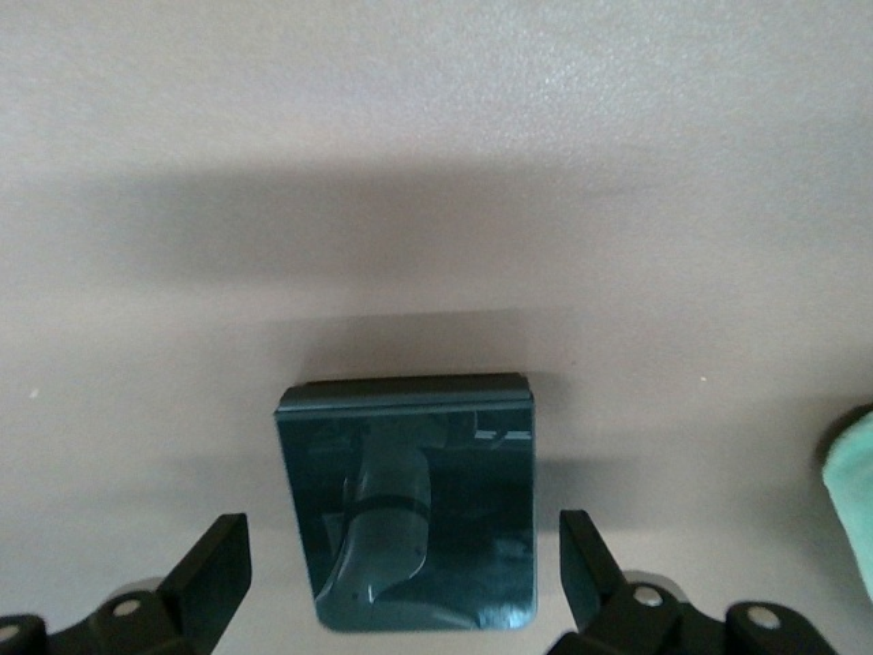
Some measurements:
**Question:** From where this photo was taken, how far away is the green plush toy?
**Answer:** 143 mm

**Question:** How far is the green plush toy laterally from where the fingertips are?
**Answer:** Right by 122 mm

**Question:** wrist camera vertical offset from the gripper axis to the green plush toy
**Answer:** Up by 23 mm

